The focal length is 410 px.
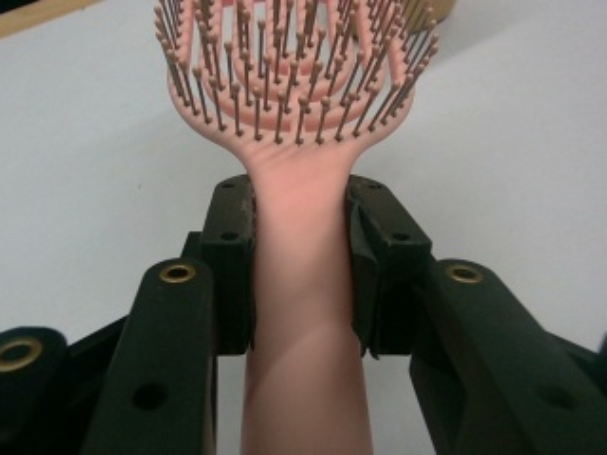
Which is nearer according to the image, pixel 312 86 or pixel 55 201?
pixel 312 86

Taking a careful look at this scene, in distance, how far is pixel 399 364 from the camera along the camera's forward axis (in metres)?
0.147

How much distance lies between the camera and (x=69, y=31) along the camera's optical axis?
30.8 centimetres

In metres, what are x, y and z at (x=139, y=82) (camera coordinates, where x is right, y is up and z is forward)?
(-0.107, 0.095, 0.260)

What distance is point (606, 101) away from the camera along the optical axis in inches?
8.92

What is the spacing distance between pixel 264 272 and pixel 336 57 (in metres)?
0.056

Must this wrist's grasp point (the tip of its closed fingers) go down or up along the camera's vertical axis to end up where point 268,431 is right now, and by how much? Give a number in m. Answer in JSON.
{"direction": "down", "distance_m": 0.039}

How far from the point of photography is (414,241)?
0.079m

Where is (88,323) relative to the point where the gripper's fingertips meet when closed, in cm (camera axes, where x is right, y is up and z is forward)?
(-8.9, -3.7, 5.0)

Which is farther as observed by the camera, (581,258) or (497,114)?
(497,114)

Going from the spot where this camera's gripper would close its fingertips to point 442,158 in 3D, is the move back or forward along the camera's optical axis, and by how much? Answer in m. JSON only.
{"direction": "forward", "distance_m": 0.096}

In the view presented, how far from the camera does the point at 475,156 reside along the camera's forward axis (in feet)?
0.681

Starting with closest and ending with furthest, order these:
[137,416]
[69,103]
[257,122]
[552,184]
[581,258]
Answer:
[137,416] < [257,122] < [581,258] < [552,184] < [69,103]

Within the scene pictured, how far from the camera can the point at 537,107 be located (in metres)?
0.227

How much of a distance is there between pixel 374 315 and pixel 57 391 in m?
0.056

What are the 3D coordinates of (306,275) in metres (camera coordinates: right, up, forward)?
(0.000, -0.011, 0.094)

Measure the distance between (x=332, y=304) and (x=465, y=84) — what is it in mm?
198

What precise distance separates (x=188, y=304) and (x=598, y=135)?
0.226 metres

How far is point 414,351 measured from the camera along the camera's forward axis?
8.5 cm

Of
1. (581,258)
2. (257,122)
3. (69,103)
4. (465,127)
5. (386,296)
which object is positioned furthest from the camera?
(69,103)

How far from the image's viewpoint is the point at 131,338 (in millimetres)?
58

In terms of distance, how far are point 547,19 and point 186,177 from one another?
0.818 feet

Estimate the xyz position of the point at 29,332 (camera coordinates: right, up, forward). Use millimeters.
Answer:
(-43, -16, 61)

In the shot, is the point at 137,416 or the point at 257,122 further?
the point at 257,122

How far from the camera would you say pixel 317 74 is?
10.2 centimetres

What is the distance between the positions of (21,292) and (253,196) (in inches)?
5.34

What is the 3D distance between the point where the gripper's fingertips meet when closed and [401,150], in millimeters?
119
